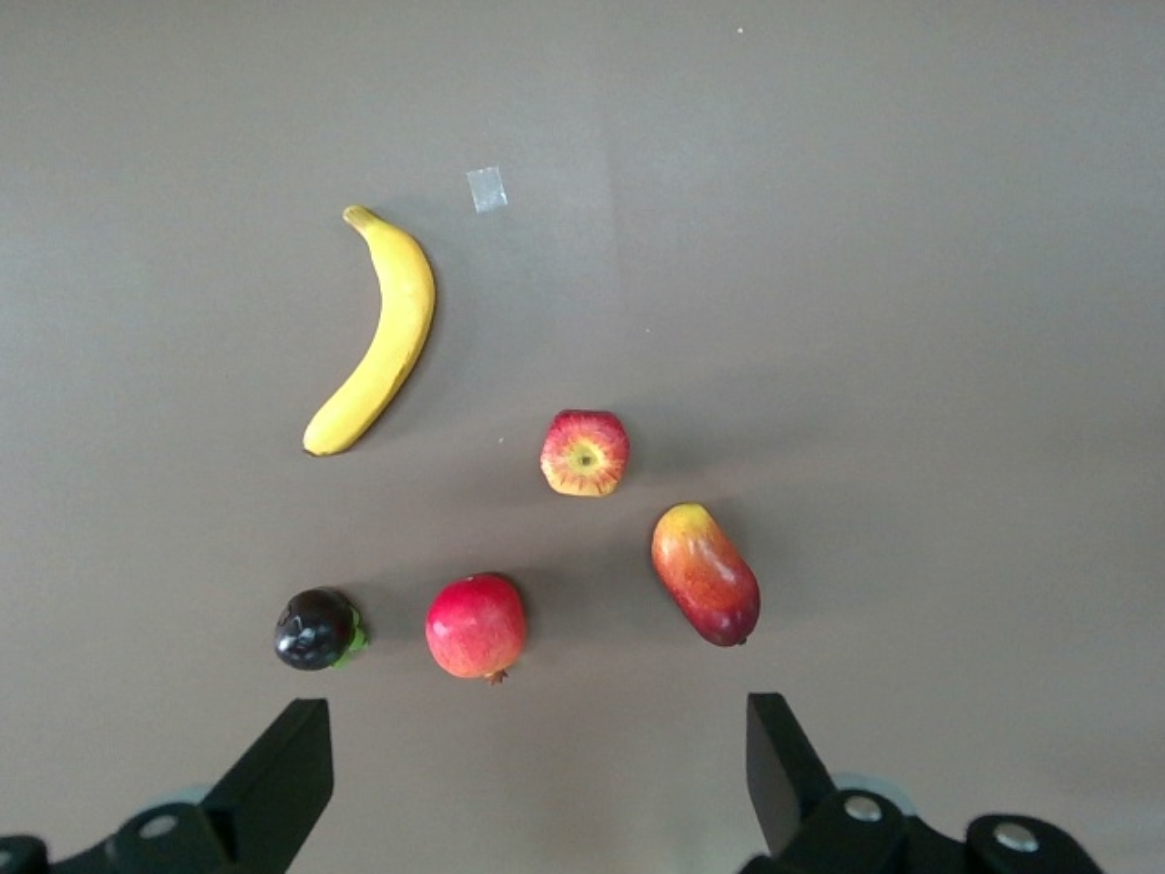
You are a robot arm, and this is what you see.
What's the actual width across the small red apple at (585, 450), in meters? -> About 0.063 meters
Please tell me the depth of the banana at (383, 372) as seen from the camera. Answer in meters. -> About 0.522 meters
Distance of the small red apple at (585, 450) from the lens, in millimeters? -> About 506 millimeters
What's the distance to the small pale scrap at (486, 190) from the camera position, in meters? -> About 0.524 meters
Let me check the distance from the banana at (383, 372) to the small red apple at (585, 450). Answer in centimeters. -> About 16.1 centimeters
